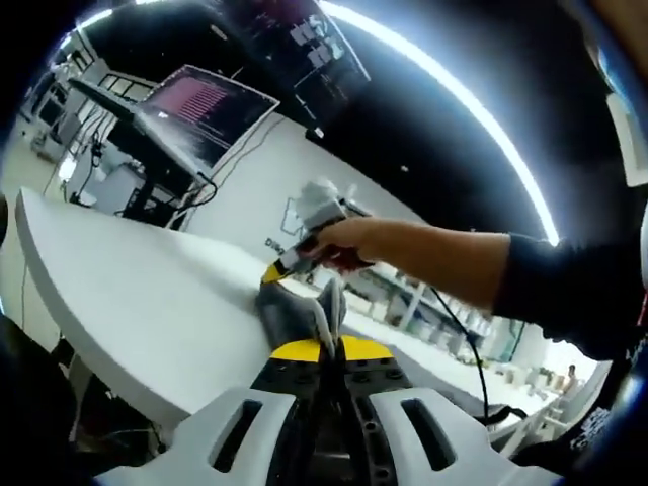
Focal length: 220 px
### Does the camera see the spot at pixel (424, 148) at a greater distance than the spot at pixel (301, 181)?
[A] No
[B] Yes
[A]

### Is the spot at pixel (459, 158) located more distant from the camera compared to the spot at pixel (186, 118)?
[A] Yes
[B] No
[A]

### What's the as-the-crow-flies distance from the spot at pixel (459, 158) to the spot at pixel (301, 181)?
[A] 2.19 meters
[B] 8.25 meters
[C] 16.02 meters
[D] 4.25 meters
[A]

